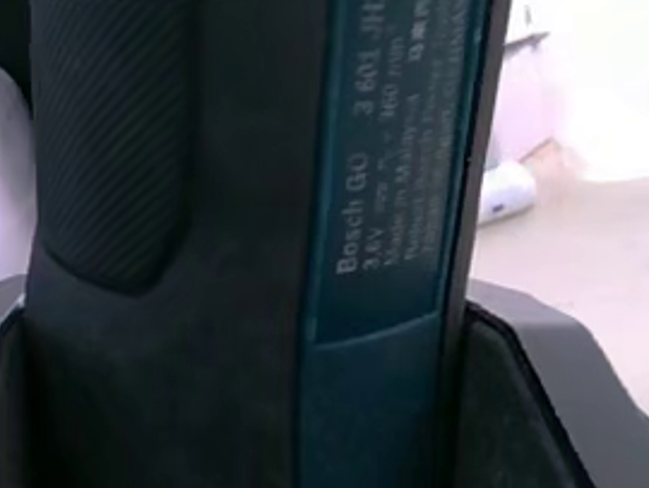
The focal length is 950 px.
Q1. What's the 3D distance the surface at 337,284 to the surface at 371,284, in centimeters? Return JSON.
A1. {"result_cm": 0.3}

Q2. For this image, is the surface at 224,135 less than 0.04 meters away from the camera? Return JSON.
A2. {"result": false}

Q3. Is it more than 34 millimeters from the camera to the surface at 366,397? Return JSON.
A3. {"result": true}

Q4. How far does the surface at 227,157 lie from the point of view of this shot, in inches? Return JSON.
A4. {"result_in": 2.5}

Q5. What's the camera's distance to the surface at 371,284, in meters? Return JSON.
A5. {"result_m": 0.070}

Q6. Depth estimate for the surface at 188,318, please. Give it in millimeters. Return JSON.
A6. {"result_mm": 68}

